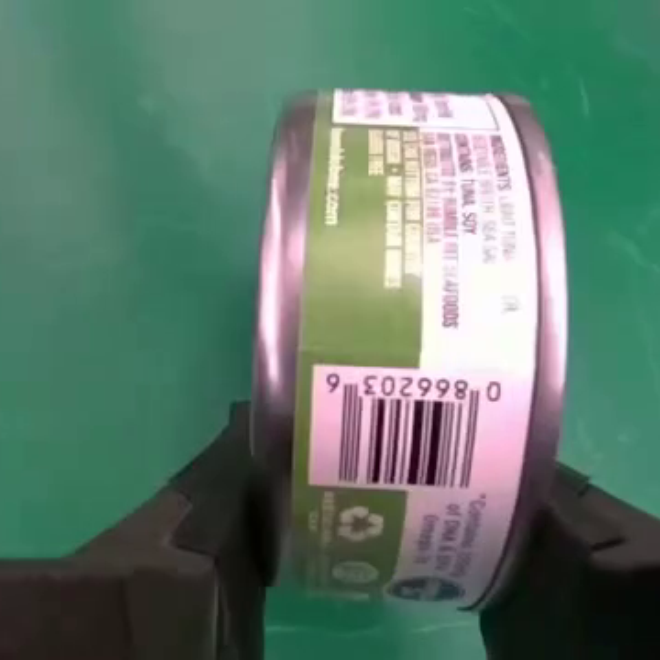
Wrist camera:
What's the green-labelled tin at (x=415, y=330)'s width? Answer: Just about 1.4 inches.
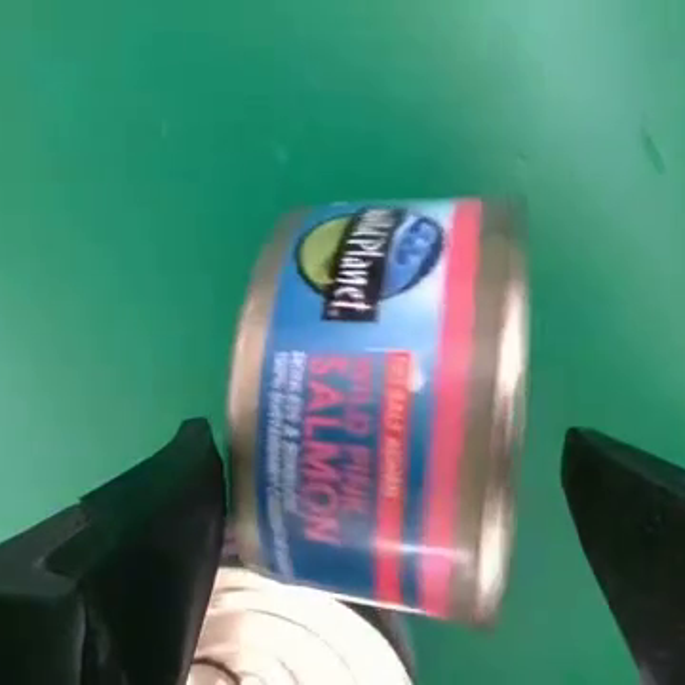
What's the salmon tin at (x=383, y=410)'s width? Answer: Just about 1.7 inches.
